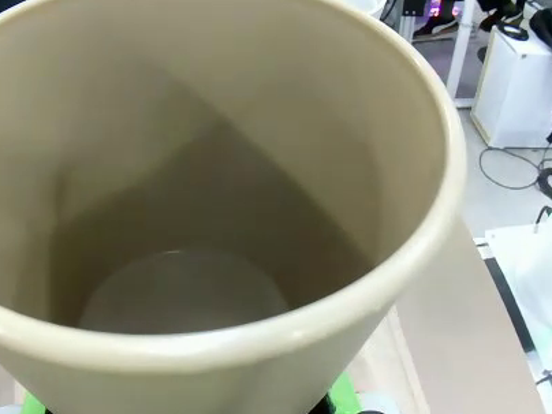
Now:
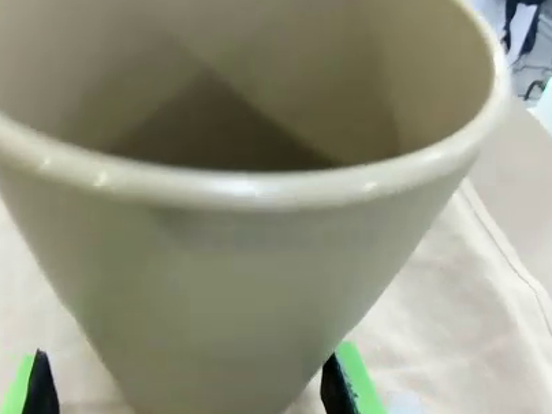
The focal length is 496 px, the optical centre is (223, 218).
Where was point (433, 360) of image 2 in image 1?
out of view
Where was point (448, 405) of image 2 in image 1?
out of view
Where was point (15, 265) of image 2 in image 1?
hidden
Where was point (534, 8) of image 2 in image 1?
out of view
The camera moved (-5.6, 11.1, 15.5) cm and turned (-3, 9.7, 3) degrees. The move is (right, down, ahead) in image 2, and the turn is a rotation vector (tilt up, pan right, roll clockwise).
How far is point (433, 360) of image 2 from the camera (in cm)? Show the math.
Same point in image 1: out of view, so can't triangulate
Depth by eye ≈ 20.7 cm
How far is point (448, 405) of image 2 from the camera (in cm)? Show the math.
Same point in image 1: out of view, so can't triangulate
Depth by eye ≈ 19.2 cm
